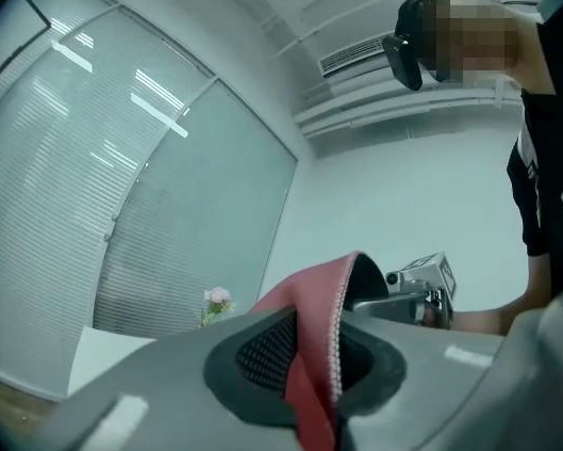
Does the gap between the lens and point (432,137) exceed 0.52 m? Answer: yes
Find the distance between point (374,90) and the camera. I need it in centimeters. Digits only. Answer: 97.8
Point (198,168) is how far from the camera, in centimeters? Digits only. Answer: 91.9
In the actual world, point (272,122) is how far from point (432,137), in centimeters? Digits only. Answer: 151.7
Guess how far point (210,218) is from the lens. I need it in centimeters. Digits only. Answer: 98.2
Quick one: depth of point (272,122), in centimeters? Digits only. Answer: 133.2
